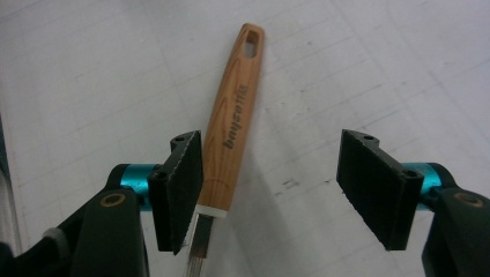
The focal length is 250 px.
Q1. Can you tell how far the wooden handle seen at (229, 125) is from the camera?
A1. ~13.4 centimetres

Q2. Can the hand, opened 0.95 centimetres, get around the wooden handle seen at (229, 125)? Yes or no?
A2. no

